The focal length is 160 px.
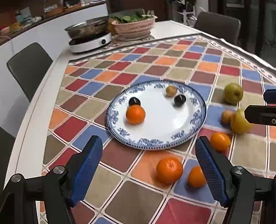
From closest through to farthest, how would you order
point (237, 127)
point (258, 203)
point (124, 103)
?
point (258, 203), point (237, 127), point (124, 103)

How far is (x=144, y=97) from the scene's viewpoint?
1.308 ft

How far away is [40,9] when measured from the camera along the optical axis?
1562 mm

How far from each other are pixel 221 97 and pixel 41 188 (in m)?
0.396

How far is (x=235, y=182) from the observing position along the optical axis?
0.224 ft

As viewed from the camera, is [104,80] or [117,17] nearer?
[104,80]

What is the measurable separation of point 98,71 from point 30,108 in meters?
0.287

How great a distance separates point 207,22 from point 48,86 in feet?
3.053

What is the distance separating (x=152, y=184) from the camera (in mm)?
236

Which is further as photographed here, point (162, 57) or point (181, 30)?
point (181, 30)

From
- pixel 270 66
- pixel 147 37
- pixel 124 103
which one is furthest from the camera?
pixel 147 37

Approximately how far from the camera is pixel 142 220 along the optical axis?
19.4cm

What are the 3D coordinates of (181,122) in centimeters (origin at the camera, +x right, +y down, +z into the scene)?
(8.8, 2.2, 31.9)

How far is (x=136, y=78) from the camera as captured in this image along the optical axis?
48.9cm

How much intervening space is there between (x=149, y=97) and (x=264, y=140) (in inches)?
11.23

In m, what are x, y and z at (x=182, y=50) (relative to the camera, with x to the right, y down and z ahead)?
(0.183, -0.252, 0.608)

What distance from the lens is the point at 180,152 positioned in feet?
0.891

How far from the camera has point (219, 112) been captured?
325mm

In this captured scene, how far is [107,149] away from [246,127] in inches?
10.38

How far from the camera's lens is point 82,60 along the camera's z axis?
71.1 centimetres

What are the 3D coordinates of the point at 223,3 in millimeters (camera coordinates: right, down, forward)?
(1054, -1335, 1470)

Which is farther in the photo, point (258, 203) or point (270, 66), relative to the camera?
point (270, 66)
